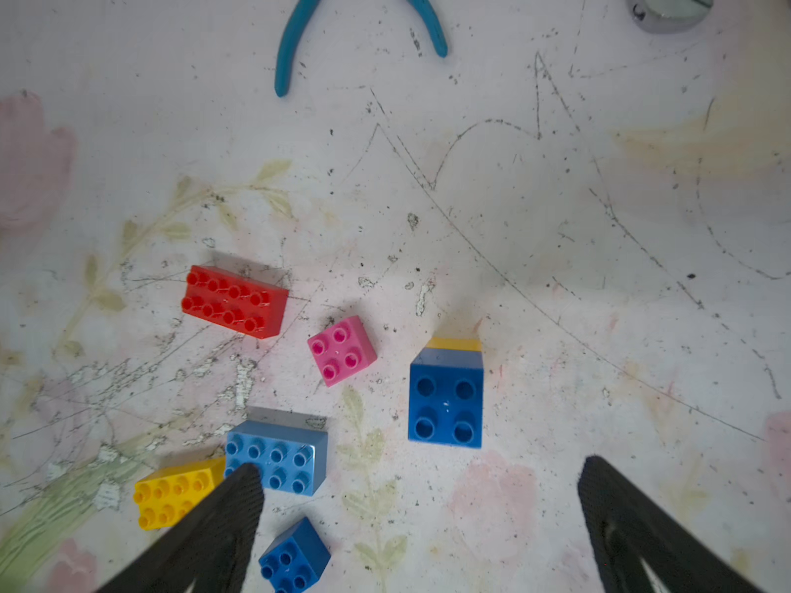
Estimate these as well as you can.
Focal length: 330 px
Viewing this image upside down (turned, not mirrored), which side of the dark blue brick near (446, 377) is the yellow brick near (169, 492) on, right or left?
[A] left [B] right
[B]

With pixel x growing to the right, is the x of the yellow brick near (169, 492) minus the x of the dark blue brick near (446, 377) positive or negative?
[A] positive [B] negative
[B]

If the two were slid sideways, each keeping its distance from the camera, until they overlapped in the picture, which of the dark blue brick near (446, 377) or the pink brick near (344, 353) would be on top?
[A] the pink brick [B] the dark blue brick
[B]

